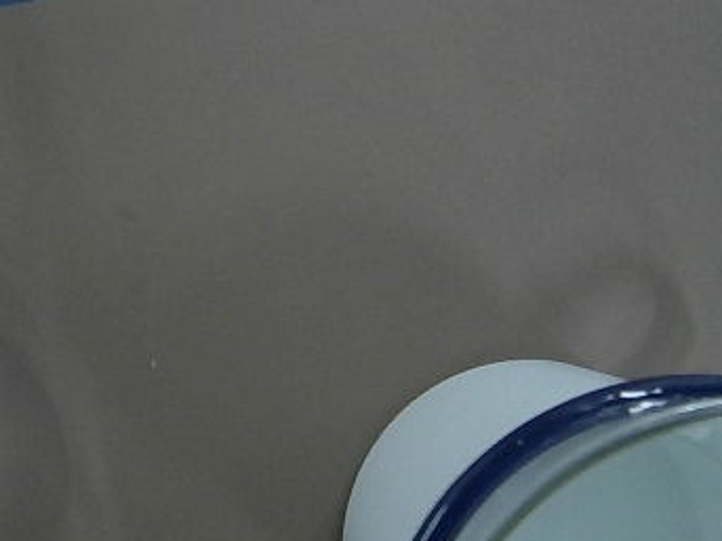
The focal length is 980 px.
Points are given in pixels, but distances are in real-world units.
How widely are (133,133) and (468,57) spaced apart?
3.66 inches

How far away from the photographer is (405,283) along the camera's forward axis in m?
0.266

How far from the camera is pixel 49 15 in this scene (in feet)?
0.830

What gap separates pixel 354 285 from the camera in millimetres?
265

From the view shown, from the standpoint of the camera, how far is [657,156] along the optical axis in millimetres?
276

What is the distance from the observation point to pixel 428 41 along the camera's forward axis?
10.52 inches

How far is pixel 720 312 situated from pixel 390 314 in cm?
9.1

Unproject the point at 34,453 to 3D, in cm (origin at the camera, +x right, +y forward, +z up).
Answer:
(-8.6, 25.4, -4.9)

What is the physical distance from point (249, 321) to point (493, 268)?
6.7 cm

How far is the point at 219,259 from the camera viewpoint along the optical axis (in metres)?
0.260

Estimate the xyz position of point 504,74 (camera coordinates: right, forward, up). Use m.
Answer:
(0.039, 0.270, 0.053)

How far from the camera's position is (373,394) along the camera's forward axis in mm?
265

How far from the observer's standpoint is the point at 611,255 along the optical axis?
0.899 ft

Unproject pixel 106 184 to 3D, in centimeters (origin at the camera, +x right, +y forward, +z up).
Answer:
(-6.8, 25.5, 2.3)

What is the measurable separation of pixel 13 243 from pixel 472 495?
0.143m

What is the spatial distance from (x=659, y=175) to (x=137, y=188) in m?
0.142

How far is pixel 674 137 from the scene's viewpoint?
0.907 feet
